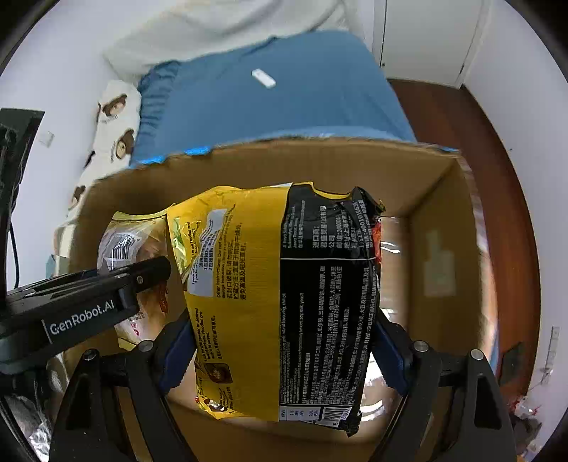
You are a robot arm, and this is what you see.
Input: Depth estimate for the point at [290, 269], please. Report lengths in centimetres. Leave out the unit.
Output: 8
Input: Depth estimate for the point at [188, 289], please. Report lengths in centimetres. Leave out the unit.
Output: 9
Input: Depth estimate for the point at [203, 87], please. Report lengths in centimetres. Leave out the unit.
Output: 81
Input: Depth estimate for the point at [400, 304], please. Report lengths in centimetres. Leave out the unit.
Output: 18
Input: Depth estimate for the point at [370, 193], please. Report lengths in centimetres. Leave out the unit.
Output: 16
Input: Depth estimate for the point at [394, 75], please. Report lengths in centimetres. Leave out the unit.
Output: 116
